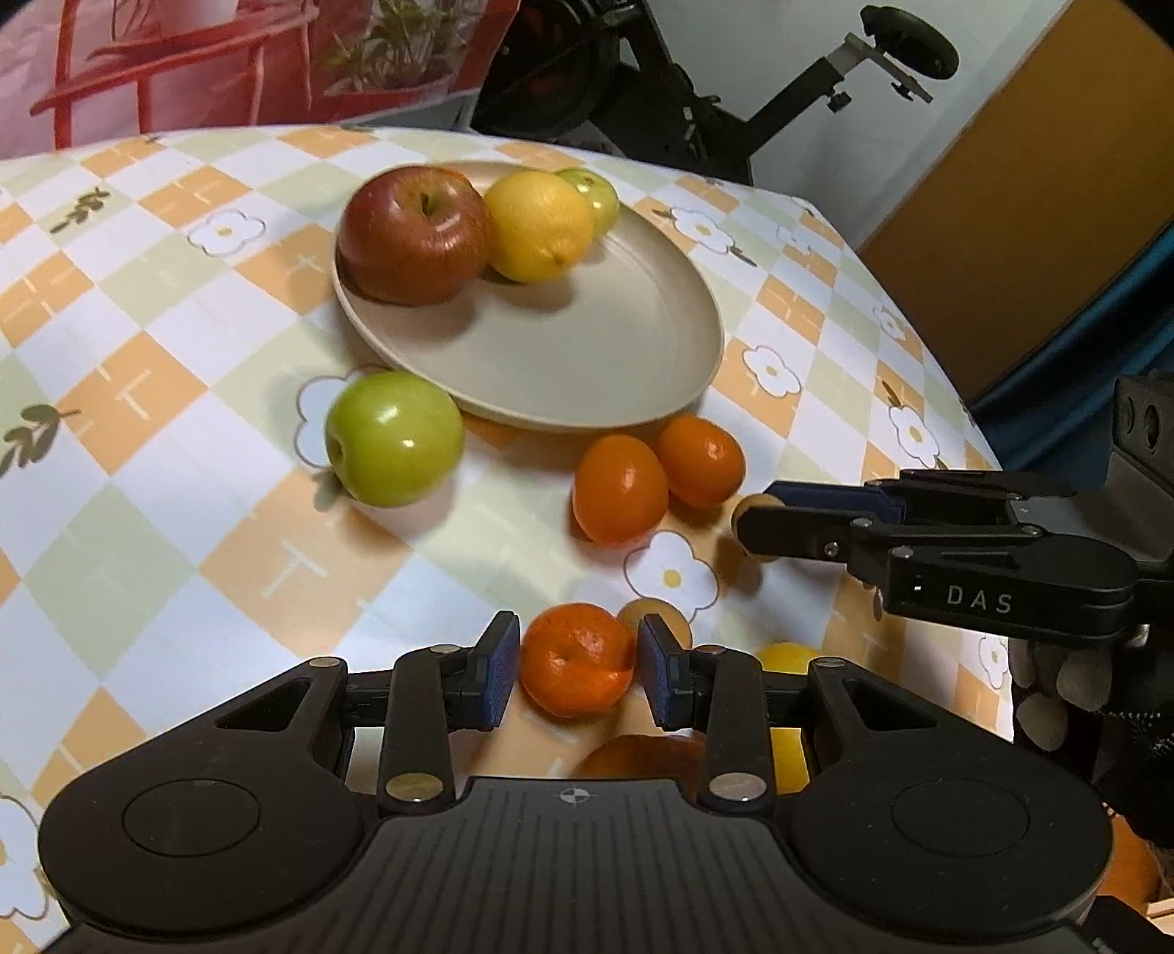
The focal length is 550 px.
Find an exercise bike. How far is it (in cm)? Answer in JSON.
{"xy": [556, 78], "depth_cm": 99.3}
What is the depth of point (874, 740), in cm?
6.4
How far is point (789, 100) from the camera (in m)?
0.814
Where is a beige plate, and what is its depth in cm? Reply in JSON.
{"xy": [617, 343], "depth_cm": 26.8}
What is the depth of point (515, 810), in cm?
5.5
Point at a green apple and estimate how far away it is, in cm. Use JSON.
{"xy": [393, 428], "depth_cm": 16.1}
